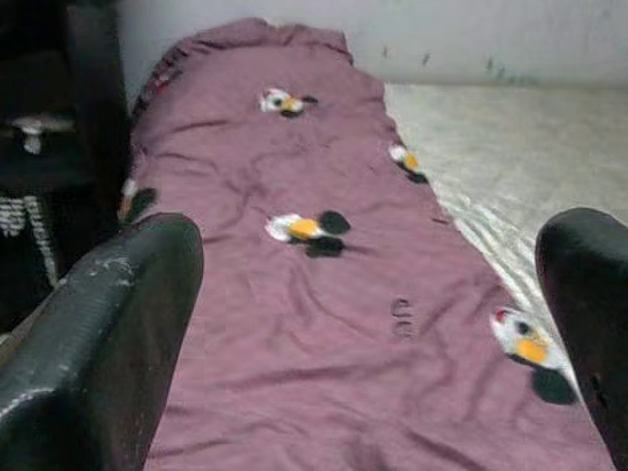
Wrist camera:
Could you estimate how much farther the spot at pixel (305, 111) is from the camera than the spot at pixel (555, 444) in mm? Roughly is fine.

About 661 millimetres

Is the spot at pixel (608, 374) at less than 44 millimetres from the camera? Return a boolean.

False

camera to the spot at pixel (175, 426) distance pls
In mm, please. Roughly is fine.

About 497 millimetres

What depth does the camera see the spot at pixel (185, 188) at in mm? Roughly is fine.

About 853 millimetres

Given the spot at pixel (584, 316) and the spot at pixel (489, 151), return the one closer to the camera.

The spot at pixel (584, 316)

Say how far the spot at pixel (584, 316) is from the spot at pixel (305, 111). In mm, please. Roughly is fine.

About 1072 millimetres

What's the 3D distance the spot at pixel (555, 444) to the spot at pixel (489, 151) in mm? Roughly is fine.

About 736 millimetres

